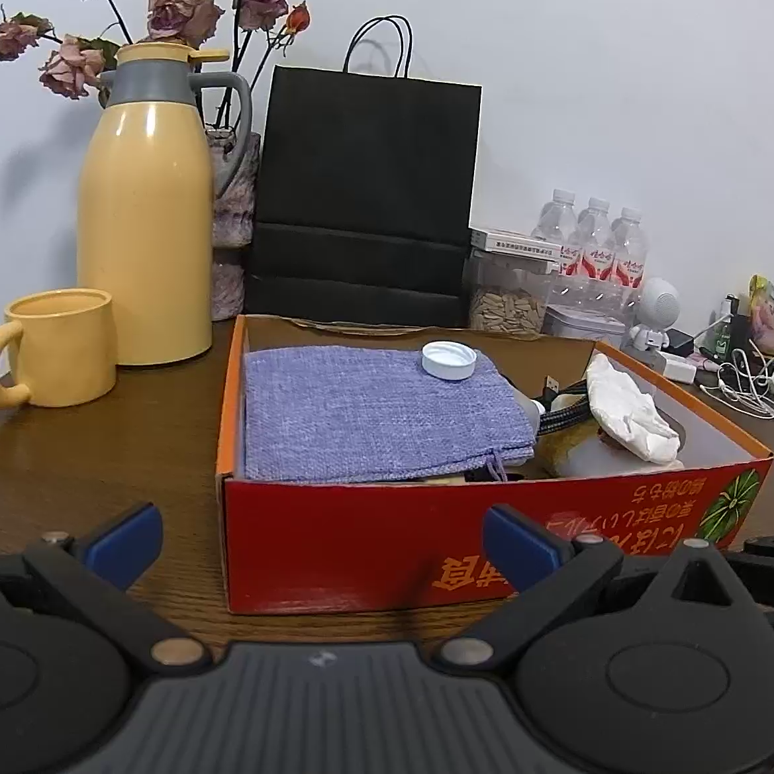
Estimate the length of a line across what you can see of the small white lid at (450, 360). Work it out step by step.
True span ≈ 3.0 cm
Edges: (421, 358), (475, 363)
Apparent span = √((475 − 421)² + (363 − 358)²) = 54 px
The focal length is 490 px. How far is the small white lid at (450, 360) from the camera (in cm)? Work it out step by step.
Depth = focal length × true span / apparent span = 490 × 3.0 / 54 = 27.2 cm
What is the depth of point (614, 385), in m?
0.267
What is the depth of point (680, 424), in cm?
30.2
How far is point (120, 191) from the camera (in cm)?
38.2
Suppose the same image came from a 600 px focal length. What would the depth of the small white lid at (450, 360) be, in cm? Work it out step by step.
Depth = focal length × true span / apparent span = 600 × 3.0 / 54 = 33.3 cm
